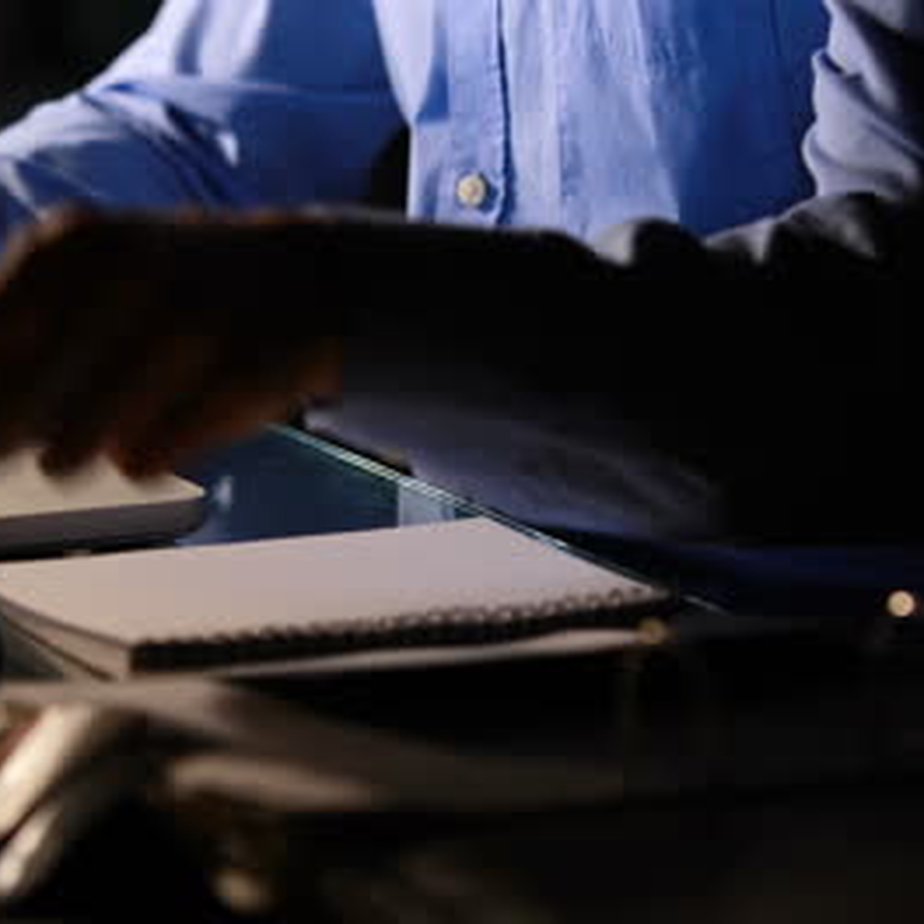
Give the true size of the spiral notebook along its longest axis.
approximately 21.3 centimetres
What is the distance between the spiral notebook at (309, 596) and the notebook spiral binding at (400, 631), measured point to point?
approximately 8.0 centimetres
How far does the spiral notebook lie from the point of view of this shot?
approximately 106.7 centimetres
